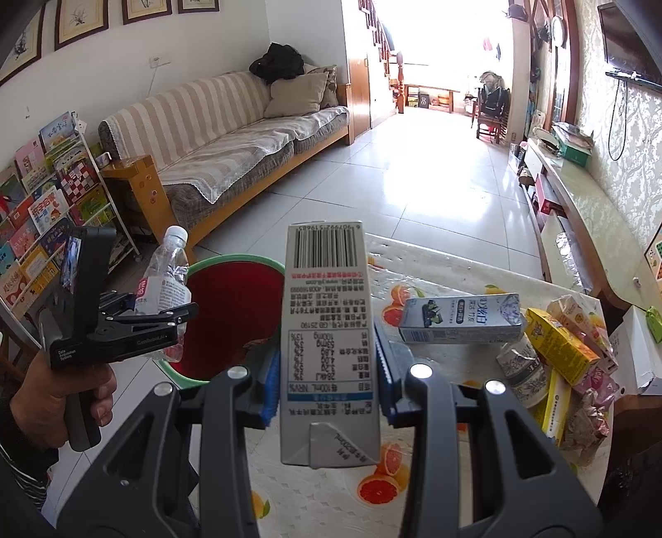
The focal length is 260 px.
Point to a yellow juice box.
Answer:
(559,348)

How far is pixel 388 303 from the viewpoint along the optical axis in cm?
35.4

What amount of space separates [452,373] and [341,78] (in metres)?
2.346

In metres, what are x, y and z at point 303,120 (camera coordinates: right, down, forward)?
(-0.177, -0.943, 1.539)

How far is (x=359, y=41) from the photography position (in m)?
1.782

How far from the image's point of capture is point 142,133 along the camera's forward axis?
3.278ft

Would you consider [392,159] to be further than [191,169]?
Yes

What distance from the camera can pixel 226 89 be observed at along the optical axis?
4.583 ft

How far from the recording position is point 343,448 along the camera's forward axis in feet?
0.224

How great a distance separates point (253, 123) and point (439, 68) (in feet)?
11.923

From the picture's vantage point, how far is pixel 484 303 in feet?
0.820

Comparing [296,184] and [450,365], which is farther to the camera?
[296,184]

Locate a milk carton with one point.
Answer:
[327, 344]

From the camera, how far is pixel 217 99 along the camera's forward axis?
4.486 ft

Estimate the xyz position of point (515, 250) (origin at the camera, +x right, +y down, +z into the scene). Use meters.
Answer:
(0.926, -0.041, 1.017)

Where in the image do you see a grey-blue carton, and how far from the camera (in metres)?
[459, 319], 0.254 metres

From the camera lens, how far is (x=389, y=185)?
154.0 centimetres

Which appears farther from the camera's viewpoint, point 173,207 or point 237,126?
point 237,126

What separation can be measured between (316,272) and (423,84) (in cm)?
488.4

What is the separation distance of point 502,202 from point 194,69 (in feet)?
7.778

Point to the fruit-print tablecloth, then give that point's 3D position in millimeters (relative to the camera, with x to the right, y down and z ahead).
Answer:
(451,273), at (201, 24, 384)
